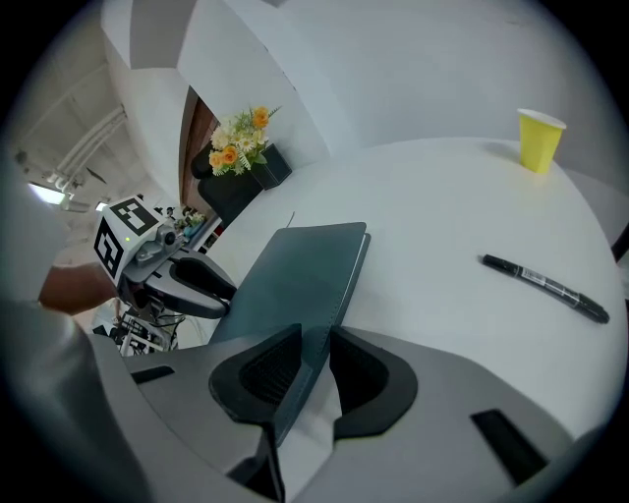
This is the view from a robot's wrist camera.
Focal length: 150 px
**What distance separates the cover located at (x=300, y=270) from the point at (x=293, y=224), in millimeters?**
About 124 mm

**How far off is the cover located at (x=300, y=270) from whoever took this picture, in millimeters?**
About 151 mm

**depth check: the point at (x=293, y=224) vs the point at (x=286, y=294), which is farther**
The point at (x=293, y=224)

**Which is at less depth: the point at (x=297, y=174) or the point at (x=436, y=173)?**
The point at (x=436, y=173)

